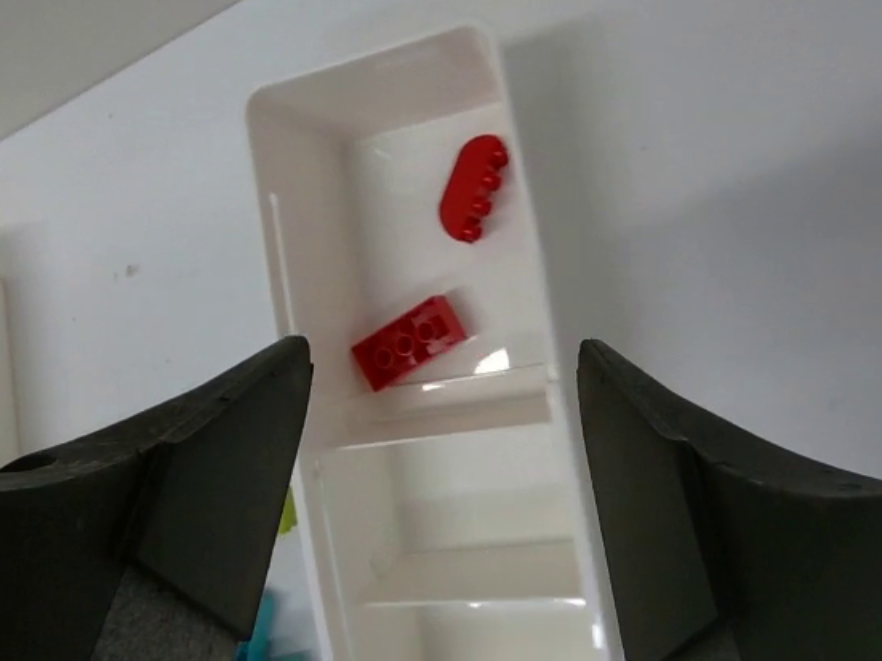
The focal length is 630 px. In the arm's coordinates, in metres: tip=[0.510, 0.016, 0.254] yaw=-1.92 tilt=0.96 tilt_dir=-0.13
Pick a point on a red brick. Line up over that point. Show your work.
Red brick: at (410, 338)
Going straight down, the gripper lands at: (551, 329)
Offset right in the image: about -0.096 m
Offset up in the image: about -0.008 m
Image right, in the arm's axes = (cos(yaw), sin(yaw)) = (cos(-1.92), sin(-1.92)) = (-0.342, -0.940)
Image up, in the arm's axes = (-sin(yaw), cos(yaw)) = (0.940, -0.342)
Move = offset right * image right + offset up * image up = -0.096 * (-0.342, -0.940) + (-0.008) * (0.940, -0.342) = (0.025, 0.093) m
Goal = tip + move = (0.510, 0.016) + (0.025, 0.093) = (0.535, 0.109) m
Length of the move = sqrt(0.025^2 + 0.093^2) = 0.096 m
Lined up before moving (within 0.02 m)? 0.096 >= 0.02, so no
